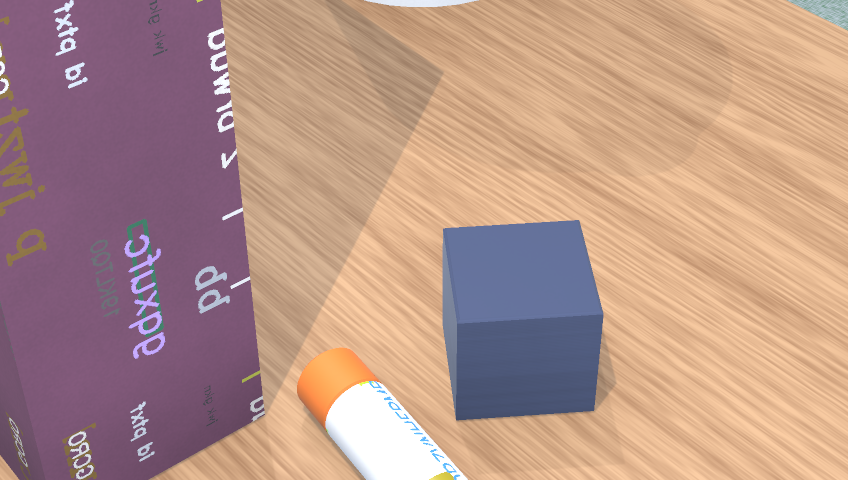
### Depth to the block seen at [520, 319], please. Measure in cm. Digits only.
34.5

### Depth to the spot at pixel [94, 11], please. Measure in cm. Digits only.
27.4

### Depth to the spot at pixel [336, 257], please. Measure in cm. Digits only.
41.1

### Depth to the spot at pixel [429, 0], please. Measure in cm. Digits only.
50.5

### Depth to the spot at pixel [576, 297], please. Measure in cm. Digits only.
34.9

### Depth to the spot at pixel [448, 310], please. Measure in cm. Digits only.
36.7

